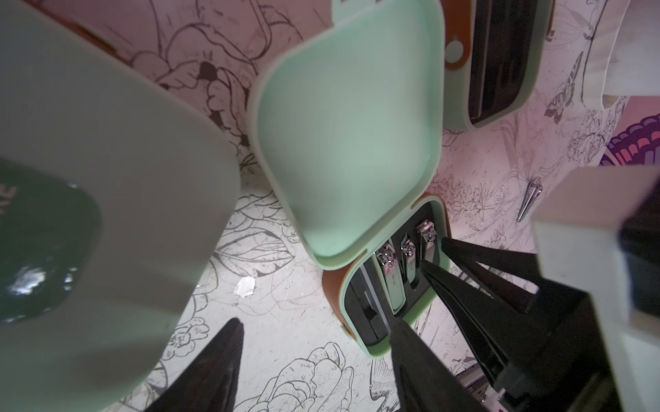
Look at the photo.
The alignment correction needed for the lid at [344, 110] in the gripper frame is 1.3cm to the right and 7.4cm up.
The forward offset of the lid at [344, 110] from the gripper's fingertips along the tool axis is 6.1cm.
